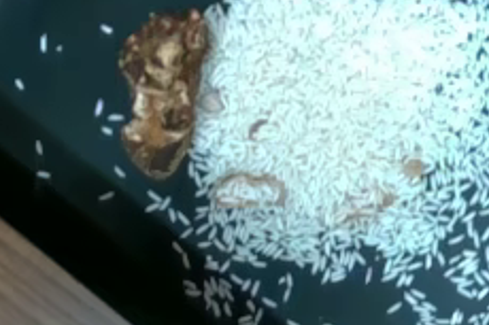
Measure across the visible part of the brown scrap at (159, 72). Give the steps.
Physical size ≈ 5.9 cm
Edges: (142, 167), (170, 13)
Apparent size = √((170 − 142)² + (167 − 13)²) = 157 px
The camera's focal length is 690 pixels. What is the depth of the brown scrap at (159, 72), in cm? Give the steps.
Depth = focal length × physical size ÷ apparent size = 690 × 5.9 ÷ 157 = 25.9 cm
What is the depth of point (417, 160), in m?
0.267
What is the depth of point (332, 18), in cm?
26.3
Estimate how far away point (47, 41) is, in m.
0.286
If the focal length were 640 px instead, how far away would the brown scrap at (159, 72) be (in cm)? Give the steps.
Depth = focal length × physical size ÷ apparent size = 640 × 5.9 ÷ 157 = 24.1 cm
